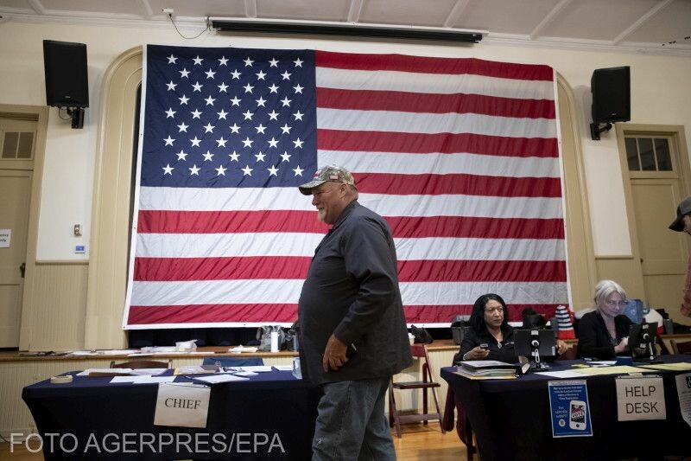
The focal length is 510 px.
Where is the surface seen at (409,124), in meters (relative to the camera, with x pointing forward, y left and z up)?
(5.45, -0.69, 1.14)

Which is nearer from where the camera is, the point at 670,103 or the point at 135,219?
the point at 135,219

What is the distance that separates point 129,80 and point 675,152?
20.7 feet

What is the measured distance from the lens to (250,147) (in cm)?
513

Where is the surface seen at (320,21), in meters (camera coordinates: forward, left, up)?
(5.60, 0.28, 2.30)

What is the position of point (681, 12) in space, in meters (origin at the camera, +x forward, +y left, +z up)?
(5.66, -3.73, 2.42)

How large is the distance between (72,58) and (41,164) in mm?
1052

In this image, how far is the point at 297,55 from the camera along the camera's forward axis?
5.40 m

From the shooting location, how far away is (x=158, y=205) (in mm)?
4852

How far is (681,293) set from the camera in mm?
5863

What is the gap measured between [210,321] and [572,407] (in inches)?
132

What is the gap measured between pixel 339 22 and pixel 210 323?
3.51 m

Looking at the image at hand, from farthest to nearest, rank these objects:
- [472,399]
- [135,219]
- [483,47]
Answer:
1. [483,47]
2. [135,219]
3. [472,399]

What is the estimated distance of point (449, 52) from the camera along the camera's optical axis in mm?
5863

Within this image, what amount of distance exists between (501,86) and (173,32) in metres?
3.63

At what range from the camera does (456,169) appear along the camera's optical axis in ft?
17.8

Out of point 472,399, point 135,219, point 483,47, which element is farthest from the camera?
point 483,47

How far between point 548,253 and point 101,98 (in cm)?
486

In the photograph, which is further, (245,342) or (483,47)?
(483,47)

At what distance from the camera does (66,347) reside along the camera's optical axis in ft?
15.2

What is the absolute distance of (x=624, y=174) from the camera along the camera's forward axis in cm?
586

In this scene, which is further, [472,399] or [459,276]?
[459,276]

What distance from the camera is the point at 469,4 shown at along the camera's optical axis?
539 centimetres
